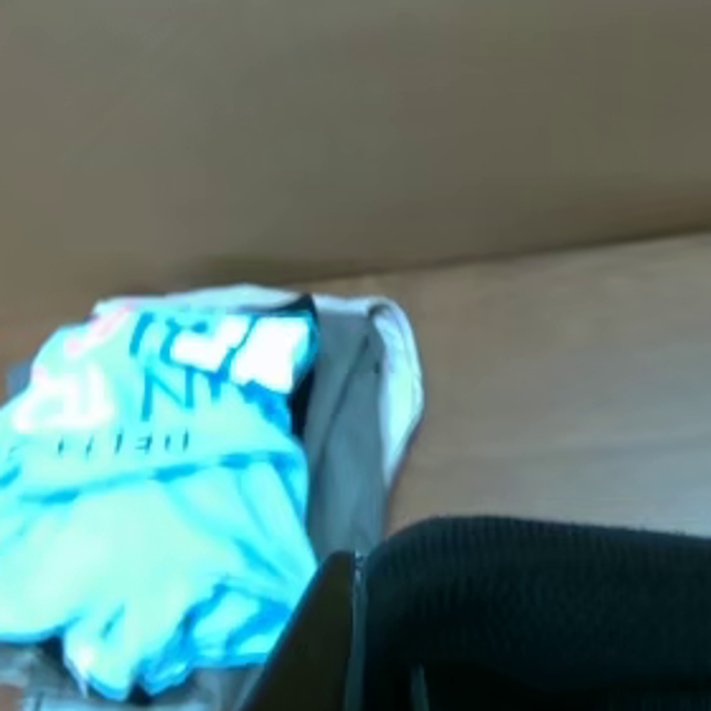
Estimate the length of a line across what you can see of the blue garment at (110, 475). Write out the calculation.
True size ≈ 19.9 cm
Edge pixels: (108, 694), (113, 311)
Apparent size = √((113 - 108)² + (694 - 311)²) = 383 px
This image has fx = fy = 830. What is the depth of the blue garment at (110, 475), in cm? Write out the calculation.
Depth = focal length × true size / apparent size = 830 × 19.9 / 383 = 43.1 cm
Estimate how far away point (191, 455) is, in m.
0.420
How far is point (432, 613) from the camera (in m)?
0.077
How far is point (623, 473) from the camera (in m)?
0.562
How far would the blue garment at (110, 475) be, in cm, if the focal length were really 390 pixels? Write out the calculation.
Depth = focal length × true size / apparent size = 390 × 19.9 / 383 = 20.3 cm
